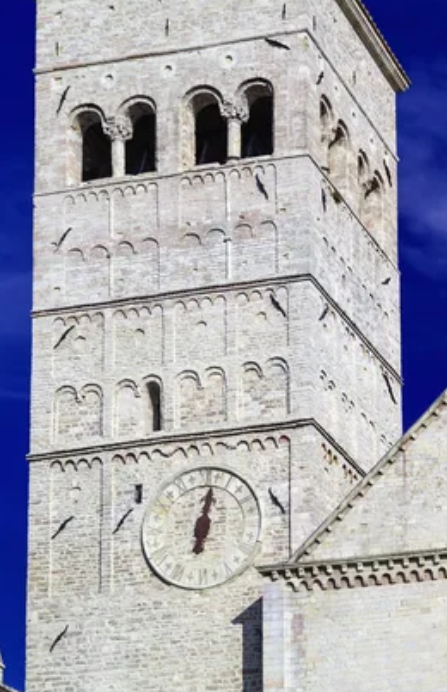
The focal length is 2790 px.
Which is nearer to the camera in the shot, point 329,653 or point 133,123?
point 329,653

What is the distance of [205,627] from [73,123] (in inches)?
476

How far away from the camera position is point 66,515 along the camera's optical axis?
55565 millimetres

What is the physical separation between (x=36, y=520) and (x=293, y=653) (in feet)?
25.2

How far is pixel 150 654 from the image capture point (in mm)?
53697

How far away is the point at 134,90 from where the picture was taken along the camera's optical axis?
58959 mm

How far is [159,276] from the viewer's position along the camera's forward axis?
56.9 meters

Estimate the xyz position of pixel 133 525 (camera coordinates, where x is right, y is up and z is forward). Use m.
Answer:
(-1.78, -3.54, 54.87)

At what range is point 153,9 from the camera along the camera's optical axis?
59.3 metres

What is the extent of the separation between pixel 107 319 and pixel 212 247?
2598mm

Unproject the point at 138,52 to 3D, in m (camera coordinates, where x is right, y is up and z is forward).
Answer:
(-1.80, 6.21, 59.13)

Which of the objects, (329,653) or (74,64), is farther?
(74,64)

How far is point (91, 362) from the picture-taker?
56.7m

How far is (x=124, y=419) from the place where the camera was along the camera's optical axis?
55997 mm

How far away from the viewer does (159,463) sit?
55.3 m

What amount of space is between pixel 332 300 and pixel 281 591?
8.31 metres

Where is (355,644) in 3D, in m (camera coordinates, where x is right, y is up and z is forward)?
(2.37, -5.37, 50.03)

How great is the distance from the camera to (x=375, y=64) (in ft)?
206

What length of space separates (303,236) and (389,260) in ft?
18.8

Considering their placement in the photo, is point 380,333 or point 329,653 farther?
point 380,333

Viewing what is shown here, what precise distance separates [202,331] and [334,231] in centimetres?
387
